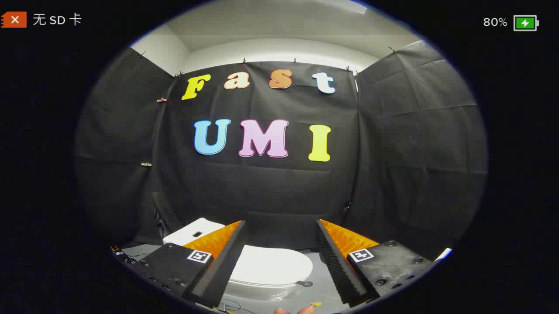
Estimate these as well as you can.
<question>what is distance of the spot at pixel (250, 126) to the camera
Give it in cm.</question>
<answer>Roughly 103.7 cm</answer>
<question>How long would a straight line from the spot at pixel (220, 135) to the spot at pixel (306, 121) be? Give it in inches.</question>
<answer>Roughly 27.0 in</answer>
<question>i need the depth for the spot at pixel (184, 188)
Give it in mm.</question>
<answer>Roughly 1012 mm</answer>
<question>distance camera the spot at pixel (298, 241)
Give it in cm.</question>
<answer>Roughly 105.4 cm</answer>
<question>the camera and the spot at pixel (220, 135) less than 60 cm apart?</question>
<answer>No</answer>
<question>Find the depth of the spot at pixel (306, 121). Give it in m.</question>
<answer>Roughly 1.043 m</answer>
